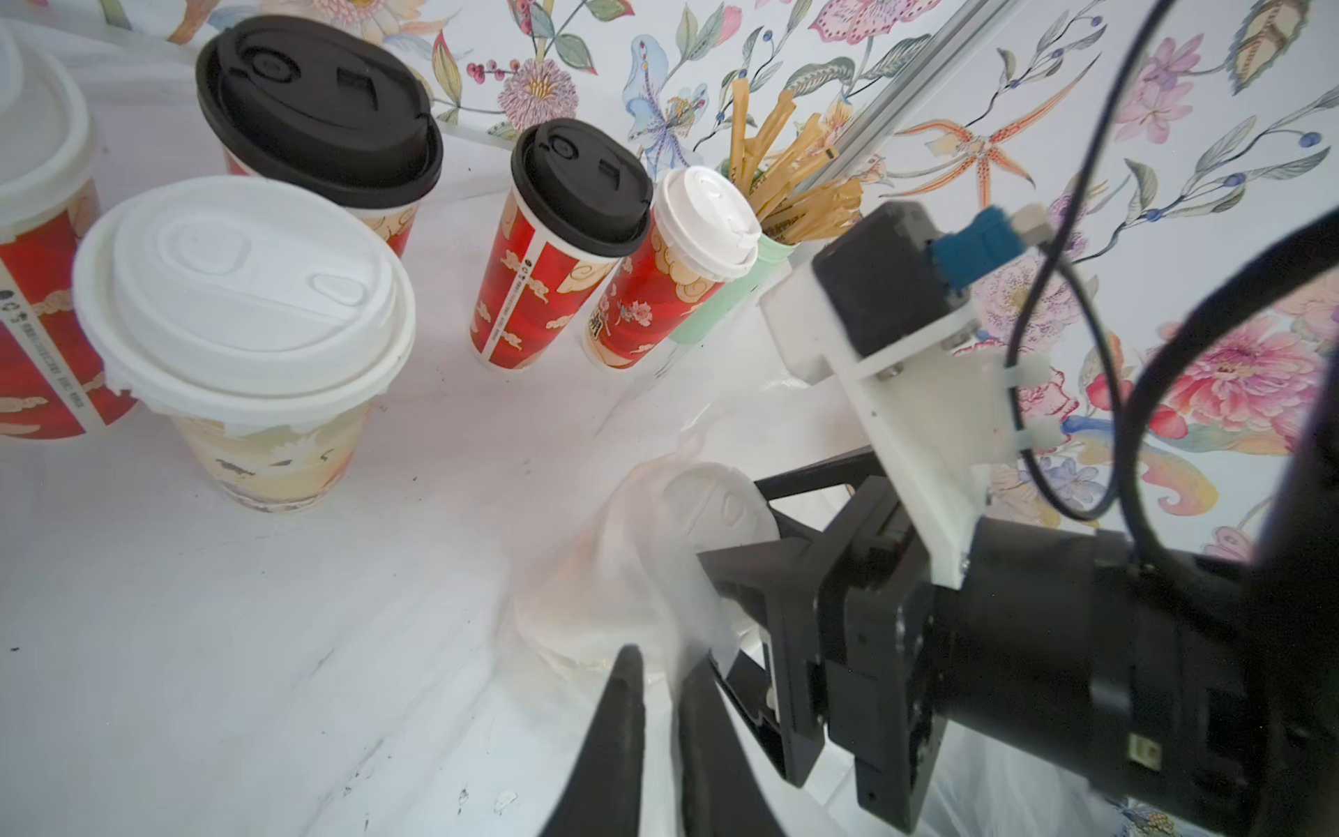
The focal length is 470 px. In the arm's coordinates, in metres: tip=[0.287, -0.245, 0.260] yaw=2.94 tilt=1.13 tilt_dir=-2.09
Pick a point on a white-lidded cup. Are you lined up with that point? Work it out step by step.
White-lidded cup: pixel (244, 298)
Where the gripper would land if lowered vertically: (425, 710)
Gap right in the image ≈ -0.110 m
Gap up in the image ≈ 0.097 m
Image right, in the arm's axes = (cos(yaw), sin(yaw)) = (cos(2.94), sin(2.94)) = (-0.980, 0.200)
Image up, in the arm's axes = (-sin(yaw), cos(yaw)) = (-0.200, -0.980)
Move = gap right · image right + gap up · image up = -0.110 · (-0.980, 0.200) + 0.097 · (-0.200, -0.980) = (0.088, -0.117) m
Target = tip + move = (0.287, -0.245) + (0.088, -0.117) = (0.375, -0.362) m
Length of the move = √(0.088² + (-0.117)²) = 0.146 m
Lined up (within 0.02 m)? 0.146 ≥ 0.02, so no
